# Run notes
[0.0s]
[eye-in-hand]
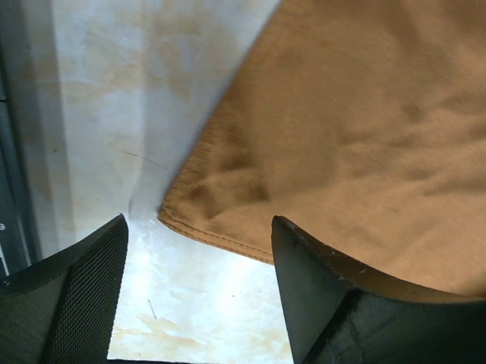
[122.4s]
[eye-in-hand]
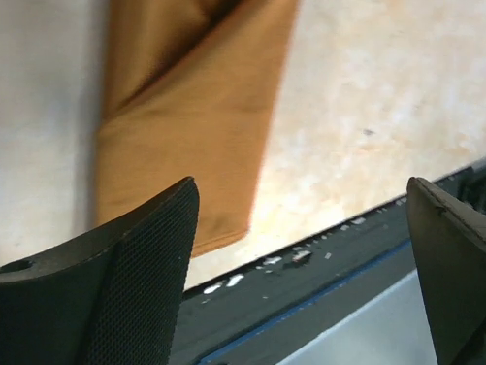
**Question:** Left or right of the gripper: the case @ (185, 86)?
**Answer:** left

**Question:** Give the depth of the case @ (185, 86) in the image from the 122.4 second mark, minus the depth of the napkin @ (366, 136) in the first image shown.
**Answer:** 32 millimeters

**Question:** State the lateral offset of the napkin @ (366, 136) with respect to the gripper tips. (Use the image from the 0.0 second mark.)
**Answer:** right by 71 millimeters

